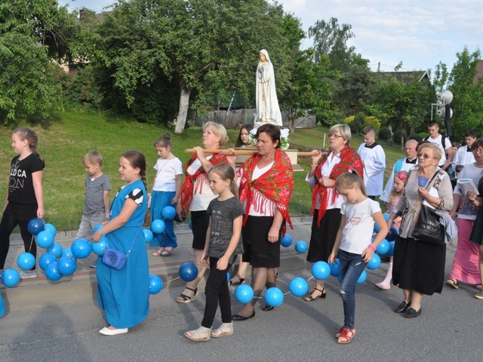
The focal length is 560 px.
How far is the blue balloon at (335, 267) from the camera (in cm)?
597.3
